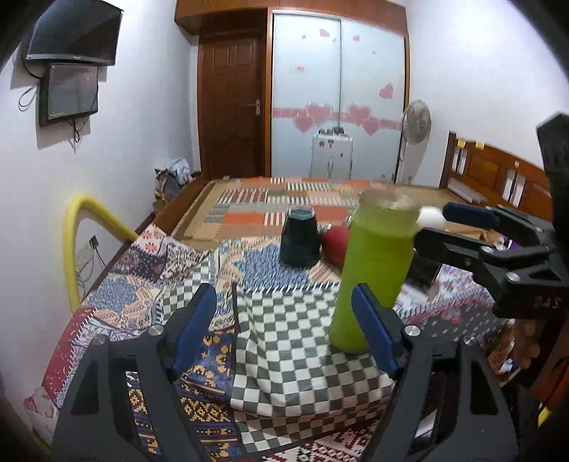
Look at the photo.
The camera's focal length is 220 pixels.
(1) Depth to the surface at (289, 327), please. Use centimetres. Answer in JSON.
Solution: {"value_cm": 25.4}
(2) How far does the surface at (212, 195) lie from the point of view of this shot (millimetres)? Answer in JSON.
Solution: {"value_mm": 1161}
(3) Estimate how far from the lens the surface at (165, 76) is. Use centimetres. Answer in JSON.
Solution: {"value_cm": 146.9}
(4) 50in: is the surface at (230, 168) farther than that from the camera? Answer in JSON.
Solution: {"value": true}
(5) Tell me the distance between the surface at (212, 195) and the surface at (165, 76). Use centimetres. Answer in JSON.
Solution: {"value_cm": 150.0}
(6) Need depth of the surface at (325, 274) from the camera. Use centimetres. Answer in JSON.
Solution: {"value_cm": 34.7}
